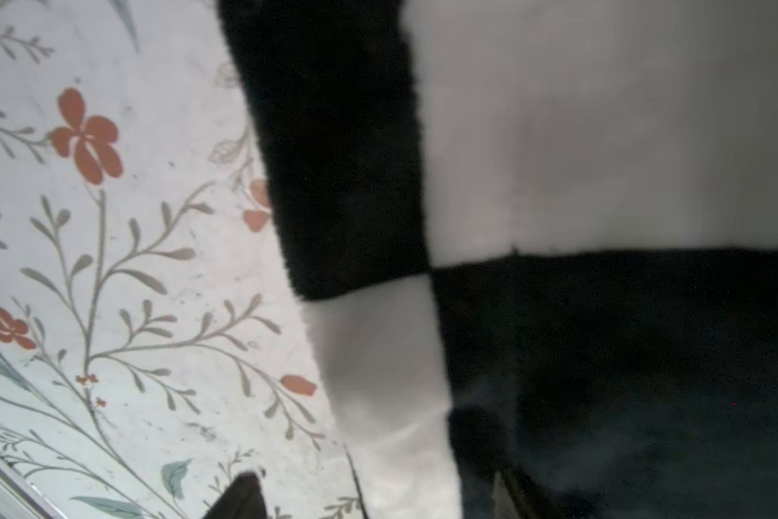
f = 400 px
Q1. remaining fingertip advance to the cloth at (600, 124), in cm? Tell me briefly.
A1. About 1.6 centimetres along the axis.

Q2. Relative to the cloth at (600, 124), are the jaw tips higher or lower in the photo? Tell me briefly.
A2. In the photo, the jaw tips appear lower than the cloth at (600, 124).

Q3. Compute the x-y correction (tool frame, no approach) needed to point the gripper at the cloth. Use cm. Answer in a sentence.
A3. The offset is 4.2 centimetres to the right and 7.6 centimetres up.

